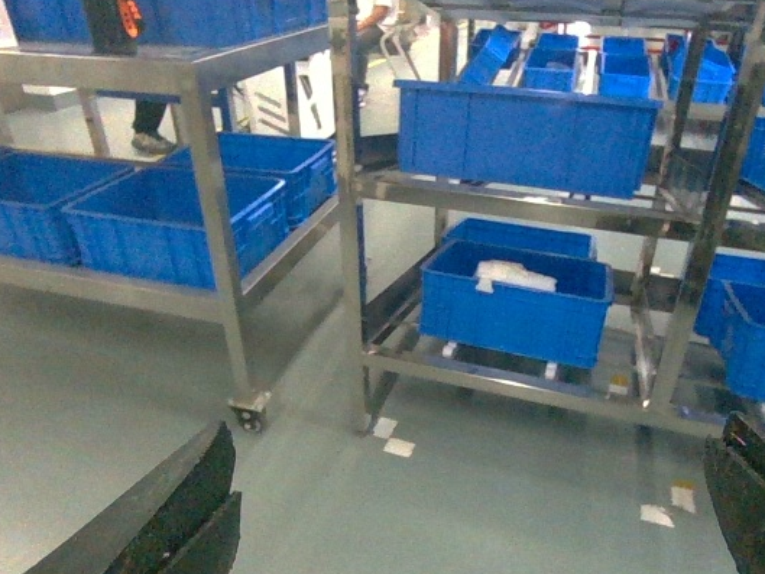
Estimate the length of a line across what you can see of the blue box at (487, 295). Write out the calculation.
Real size: about 39.9 cm
Opposite edges: (424, 283), (605, 317)
Size in pixels = sqrt((605 - 424)^2 + (317 - 283)^2) = 184 px
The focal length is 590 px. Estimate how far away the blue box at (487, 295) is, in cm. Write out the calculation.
Depth = focal length * real size / size in pixels = 590 * 39.9 / 184 = 127.9 cm
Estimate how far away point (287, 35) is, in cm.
134.9
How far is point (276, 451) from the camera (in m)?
1.428
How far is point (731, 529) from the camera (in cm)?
10.0
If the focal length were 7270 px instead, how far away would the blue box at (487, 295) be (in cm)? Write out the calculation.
Depth = focal length * real size / size in pixels = 7270 * 39.9 / 184 = 1576.5 cm
